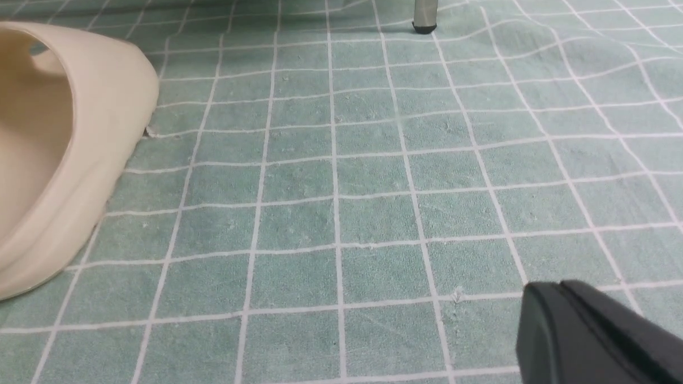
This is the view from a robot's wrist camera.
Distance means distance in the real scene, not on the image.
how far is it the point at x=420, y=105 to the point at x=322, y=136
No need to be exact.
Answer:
8 centimeters
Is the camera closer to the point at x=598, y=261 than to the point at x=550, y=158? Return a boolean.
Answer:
True
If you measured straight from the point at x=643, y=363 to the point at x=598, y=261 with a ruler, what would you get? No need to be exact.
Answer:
22 centimeters
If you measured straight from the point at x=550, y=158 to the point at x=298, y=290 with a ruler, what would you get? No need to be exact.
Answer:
19 centimeters
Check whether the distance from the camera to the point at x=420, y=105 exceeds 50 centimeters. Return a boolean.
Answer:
False
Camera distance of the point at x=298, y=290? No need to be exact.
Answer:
27 centimeters
